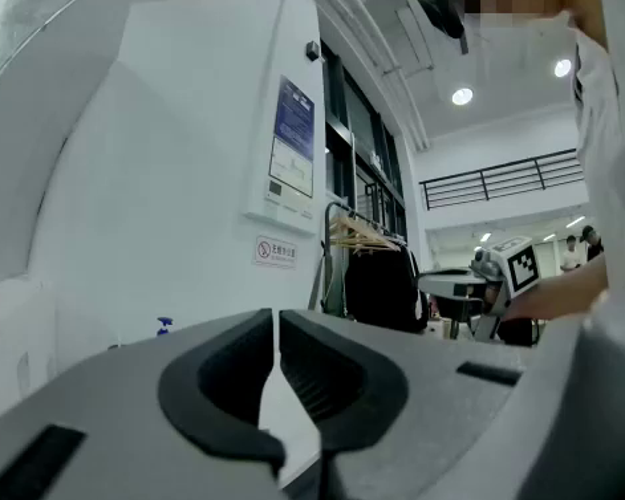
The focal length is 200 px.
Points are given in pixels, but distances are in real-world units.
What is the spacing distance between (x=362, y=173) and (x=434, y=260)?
5.029m

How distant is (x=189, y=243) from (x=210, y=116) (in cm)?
46.7

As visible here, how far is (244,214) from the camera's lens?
0.682 metres

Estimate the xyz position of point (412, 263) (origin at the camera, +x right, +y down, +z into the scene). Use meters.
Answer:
(0.714, 0.108, 1.424)

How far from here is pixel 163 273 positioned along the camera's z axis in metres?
0.453

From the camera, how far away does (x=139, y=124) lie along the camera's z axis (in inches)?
14.09

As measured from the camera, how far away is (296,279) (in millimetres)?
927

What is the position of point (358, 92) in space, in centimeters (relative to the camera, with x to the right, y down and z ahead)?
(117.6, -342.2, 363.4)

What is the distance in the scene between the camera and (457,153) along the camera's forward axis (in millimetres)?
5274

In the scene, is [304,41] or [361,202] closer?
[304,41]

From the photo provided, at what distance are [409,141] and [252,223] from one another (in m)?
6.908

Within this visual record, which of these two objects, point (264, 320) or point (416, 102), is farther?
point (416, 102)

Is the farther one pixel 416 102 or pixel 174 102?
pixel 416 102

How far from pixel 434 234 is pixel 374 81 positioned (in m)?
4.610

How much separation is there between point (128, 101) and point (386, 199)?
4.115 metres

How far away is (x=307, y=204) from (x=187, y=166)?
0.560m

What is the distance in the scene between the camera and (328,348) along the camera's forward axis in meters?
0.080

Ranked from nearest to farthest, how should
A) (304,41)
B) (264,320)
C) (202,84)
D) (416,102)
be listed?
(264,320)
(202,84)
(304,41)
(416,102)

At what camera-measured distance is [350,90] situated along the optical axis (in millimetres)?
3247

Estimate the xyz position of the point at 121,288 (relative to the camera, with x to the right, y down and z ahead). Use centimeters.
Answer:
(-45.0, 11.5, 35.7)

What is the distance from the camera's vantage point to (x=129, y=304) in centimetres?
37.2

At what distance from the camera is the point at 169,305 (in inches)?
18.18

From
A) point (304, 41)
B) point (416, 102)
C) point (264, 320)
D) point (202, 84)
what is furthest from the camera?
point (416, 102)
